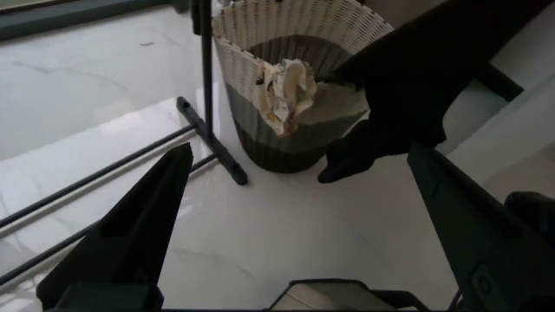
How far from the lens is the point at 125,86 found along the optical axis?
3.425 feet

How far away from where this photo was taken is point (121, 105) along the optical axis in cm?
100.0

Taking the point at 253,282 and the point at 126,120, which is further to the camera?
the point at 126,120

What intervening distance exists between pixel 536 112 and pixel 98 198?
123.5 centimetres

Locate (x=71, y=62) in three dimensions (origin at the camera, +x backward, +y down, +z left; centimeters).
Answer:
(-105.0, -35.6, 76.9)

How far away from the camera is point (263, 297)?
0.764 m

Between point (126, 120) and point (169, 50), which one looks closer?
point (126, 120)

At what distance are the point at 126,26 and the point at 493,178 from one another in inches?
65.56

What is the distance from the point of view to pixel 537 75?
4.301ft

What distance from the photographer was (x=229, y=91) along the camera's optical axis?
2.523 ft

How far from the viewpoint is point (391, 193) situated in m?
1.028

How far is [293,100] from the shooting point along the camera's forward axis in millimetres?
556

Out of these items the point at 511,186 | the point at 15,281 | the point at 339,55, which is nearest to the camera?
the point at 15,281

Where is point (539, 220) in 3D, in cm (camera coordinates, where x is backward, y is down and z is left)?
(-37.5, 8.4, -35.2)

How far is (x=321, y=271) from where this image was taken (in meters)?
0.832

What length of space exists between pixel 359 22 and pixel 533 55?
105.5 centimetres

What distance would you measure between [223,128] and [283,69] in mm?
547

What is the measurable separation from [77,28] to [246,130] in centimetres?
89.7

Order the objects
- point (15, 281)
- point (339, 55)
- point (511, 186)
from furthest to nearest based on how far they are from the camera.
point (511, 186)
point (339, 55)
point (15, 281)

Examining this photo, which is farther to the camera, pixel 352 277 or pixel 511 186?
pixel 511 186

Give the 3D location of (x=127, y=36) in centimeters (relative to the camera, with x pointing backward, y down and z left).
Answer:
(-117.2, -50.6, 62.1)

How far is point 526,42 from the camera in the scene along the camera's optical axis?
127.6 cm

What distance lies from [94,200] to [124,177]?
0.104m
